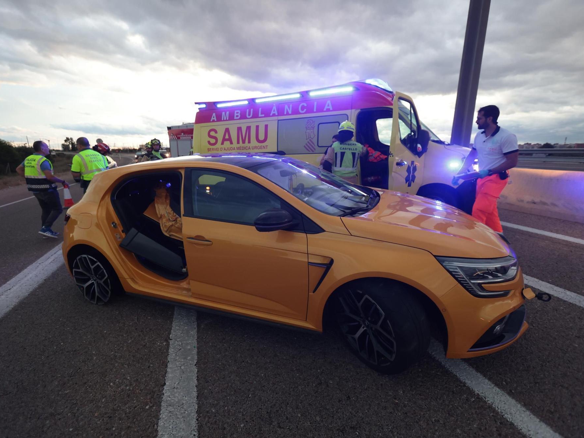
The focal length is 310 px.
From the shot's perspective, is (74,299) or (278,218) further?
(74,299)

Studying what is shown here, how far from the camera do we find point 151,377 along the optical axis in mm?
2184

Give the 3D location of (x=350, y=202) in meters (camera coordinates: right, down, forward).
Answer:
(0.50, -0.15, 2.70)

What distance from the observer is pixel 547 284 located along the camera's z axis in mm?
3426

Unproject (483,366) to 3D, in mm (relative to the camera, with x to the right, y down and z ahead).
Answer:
(1343, 1040, 2262)

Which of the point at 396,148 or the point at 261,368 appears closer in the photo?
the point at 261,368

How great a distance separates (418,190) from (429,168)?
1.29ft

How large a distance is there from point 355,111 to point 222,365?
15.9 ft

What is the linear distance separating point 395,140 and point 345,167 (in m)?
1.04

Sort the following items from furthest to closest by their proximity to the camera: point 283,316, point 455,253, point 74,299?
point 74,299 → point 283,316 → point 455,253

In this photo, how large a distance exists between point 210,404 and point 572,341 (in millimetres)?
2742

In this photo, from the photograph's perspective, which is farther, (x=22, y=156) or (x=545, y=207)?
(x=22, y=156)

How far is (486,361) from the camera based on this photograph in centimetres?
231

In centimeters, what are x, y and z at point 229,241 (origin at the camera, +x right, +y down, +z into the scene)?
(-48, 17, 239)

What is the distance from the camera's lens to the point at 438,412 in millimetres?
1903

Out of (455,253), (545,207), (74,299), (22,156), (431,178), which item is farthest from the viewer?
(22,156)

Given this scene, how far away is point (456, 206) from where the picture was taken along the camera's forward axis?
5317 millimetres

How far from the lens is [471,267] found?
197cm

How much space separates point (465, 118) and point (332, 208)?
29.0ft

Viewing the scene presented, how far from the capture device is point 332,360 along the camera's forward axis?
7.70 ft

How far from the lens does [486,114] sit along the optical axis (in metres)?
4.23

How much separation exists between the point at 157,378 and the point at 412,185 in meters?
4.83

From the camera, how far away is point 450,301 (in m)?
1.94
